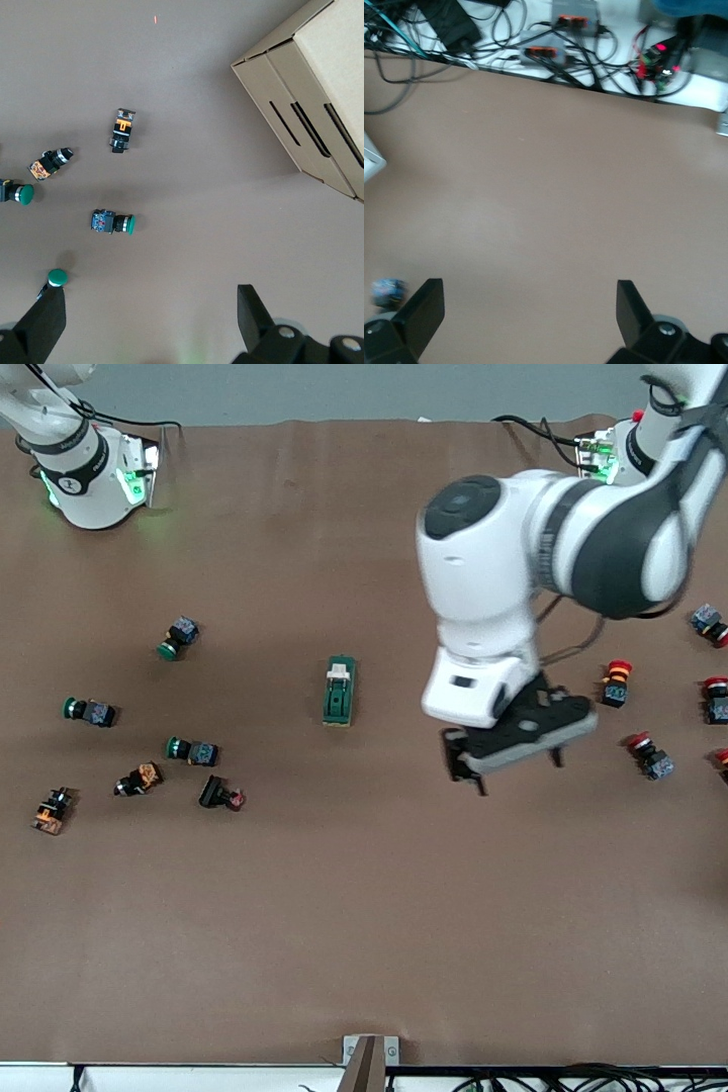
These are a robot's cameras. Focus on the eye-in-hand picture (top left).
Q1. Please report the distance between the lens and the surface at (93, 277). Reply in plain English.
A1. The surface at (93, 277) appears at a camera distance of 0.602 meters.

Q2. In three-dimensional space, how far apart are the slotted cardboard box at (340, 99) and the surface at (192, 105)? Reply in plain English.
A2. Measured point to point, the slotted cardboard box at (340, 99) and the surface at (192, 105) are 0.276 meters apart.

Q3. From the camera, how far is the slotted cardboard box at (340, 99)? Reply in plain English.
A3. The distance between the lens and the slotted cardboard box at (340, 99) is 0.287 meters.

Q4. the surface at (109, 14) or the surface at (301, 24) nearer to camera
Reply in plain English.
A4. Of the surface at (109, 14) and the surface at (301, 24), the shallower in depth is the surface at (301, 24).

